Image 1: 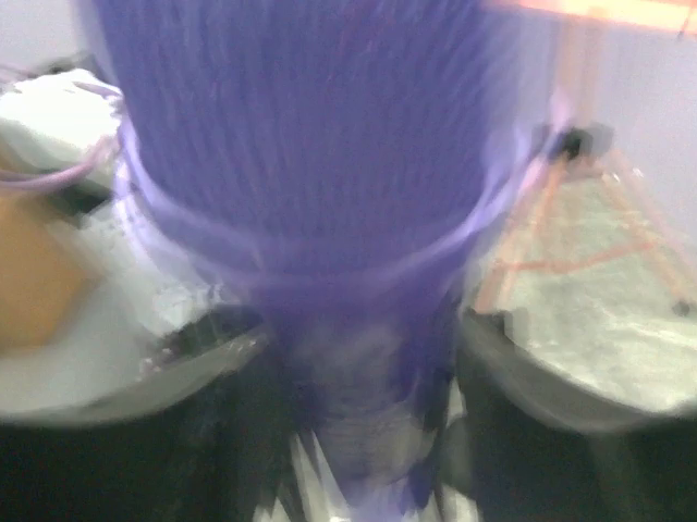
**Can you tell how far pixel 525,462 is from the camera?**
around 6.9 centimetres

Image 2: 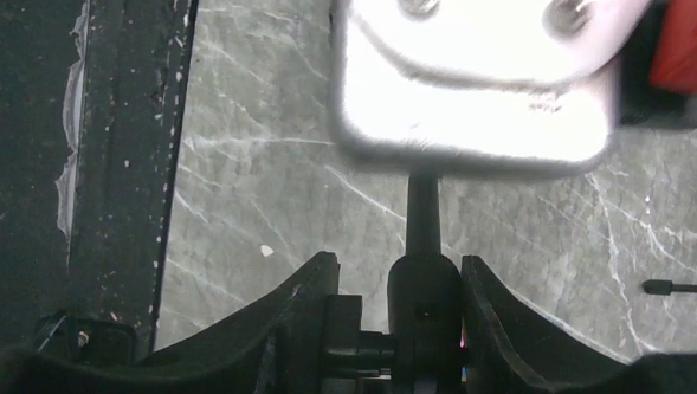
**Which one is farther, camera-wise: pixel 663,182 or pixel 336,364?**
pixel 663,182

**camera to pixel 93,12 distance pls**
around 36.2 centimetres

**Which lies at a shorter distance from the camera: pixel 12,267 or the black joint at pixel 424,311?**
the black joint at pixel 424,311

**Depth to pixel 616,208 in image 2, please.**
around 39.0 centimetres

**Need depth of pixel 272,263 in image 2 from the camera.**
around 41.0 centimetres

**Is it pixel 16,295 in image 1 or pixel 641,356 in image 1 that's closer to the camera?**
pixel 641,356 in image 1

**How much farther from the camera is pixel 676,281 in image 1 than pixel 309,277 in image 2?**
53.0 centimetres

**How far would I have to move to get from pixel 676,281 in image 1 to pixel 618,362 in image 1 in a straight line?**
around 17.3 centimetres

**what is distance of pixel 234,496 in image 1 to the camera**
around 10.4 centimetres

